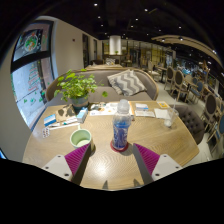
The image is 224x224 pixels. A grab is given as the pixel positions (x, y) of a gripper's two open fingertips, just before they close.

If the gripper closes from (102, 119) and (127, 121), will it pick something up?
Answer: No

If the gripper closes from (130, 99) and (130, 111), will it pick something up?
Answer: No

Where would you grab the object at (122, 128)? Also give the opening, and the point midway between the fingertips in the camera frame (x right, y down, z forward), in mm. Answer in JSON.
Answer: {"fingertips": [[111, 110], [134, 111]], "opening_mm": 71, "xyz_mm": [32, -3, 268]}

